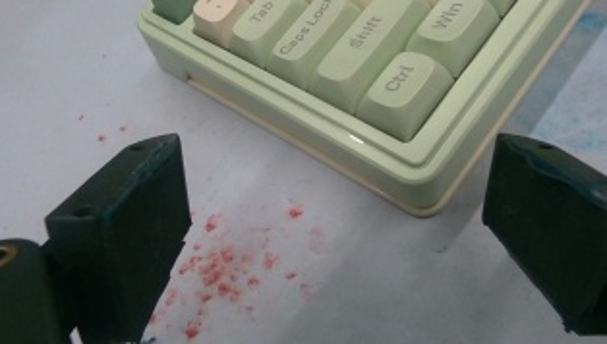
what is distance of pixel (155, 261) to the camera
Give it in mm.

86

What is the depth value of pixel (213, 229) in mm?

148

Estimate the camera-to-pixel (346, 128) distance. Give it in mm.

119

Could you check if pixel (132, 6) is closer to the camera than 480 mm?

Yes

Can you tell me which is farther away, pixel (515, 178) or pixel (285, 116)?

pixel (285, 116)

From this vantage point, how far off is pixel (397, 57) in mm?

116

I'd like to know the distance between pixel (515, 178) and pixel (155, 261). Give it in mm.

77

